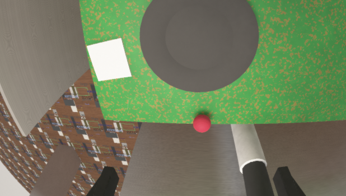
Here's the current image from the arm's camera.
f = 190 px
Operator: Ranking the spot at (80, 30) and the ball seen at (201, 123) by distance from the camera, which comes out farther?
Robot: the spot at (80, 30)
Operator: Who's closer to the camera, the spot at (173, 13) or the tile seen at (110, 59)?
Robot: the spot at (173, 13)
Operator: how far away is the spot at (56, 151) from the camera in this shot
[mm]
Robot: 1949 mm
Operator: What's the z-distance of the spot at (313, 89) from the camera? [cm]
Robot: 37.9 cm
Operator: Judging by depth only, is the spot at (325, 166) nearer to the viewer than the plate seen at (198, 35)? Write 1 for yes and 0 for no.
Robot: 0
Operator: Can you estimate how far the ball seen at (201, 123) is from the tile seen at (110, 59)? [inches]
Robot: 9.8 in
